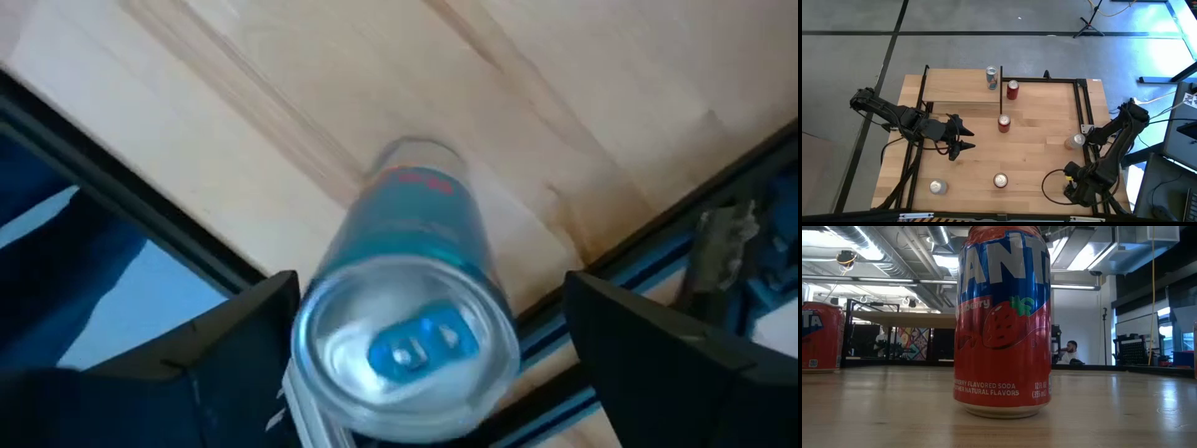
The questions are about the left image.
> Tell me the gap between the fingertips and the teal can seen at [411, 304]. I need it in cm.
2.5 centimetres, roughly.
